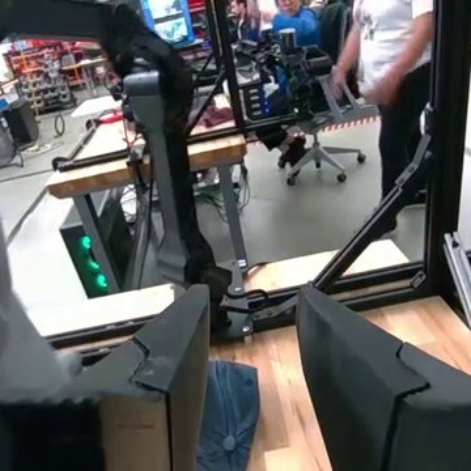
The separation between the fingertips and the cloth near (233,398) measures 17 inches.
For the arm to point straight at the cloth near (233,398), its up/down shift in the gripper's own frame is 12 inches down.
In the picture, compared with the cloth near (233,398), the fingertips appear higher.
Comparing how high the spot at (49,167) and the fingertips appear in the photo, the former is higher.
